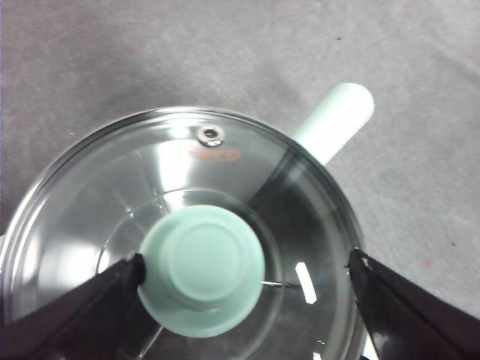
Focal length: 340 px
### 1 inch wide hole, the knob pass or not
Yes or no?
no

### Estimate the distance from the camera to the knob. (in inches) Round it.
4

